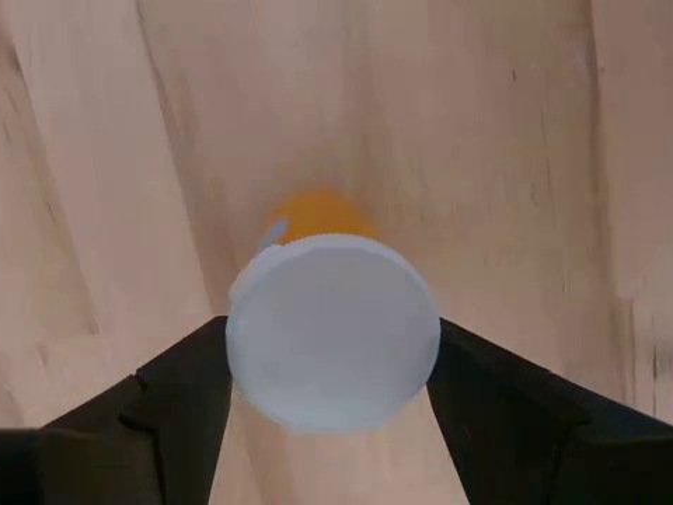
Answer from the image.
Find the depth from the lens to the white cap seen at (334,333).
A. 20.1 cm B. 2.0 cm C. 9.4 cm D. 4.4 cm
C.
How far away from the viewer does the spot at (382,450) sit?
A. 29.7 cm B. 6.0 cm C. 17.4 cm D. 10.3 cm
C.
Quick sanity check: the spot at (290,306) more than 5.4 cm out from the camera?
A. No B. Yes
B.
